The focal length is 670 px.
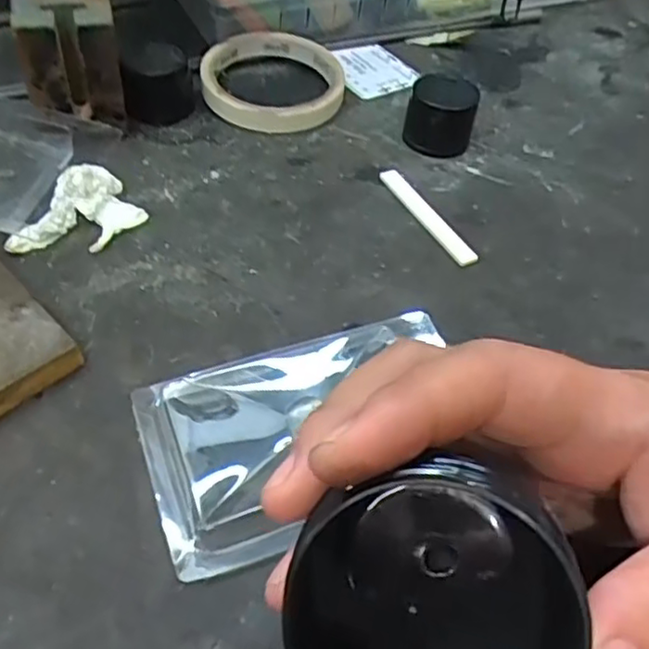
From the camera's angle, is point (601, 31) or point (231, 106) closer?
point (231, 106)

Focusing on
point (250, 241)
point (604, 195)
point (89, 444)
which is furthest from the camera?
point (604, 195)

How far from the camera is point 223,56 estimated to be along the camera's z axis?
447mm

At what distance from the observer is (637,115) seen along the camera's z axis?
45.7 centimetres

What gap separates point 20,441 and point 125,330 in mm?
65

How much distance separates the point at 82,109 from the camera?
0.389 metres

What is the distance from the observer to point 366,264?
33.8 cm

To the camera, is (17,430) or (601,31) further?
(601,31)

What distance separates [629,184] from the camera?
40.0cm

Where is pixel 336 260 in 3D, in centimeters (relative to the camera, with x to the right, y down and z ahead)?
(0.6, -3.2, 33.7)

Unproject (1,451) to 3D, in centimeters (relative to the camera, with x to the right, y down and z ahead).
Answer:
(-12.5, 4.9, 25.8)

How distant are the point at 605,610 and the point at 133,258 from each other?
25.8 centimetres

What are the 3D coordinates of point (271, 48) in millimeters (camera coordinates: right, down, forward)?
(-36, -189, 458)

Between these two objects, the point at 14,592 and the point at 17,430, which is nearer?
the point at 14,592

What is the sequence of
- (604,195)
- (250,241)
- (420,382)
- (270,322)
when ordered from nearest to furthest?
(420,382)
(270,322)
(250,241)
(604,195)

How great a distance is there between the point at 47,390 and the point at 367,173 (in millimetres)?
213

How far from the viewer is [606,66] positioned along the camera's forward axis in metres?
0.499

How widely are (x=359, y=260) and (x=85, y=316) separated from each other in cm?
13.4

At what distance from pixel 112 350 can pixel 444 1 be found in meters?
0.404

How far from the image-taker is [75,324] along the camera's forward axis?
0.300 metres

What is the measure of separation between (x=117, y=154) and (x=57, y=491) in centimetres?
20.3

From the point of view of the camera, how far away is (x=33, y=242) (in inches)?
13.03

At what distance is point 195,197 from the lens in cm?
36.3
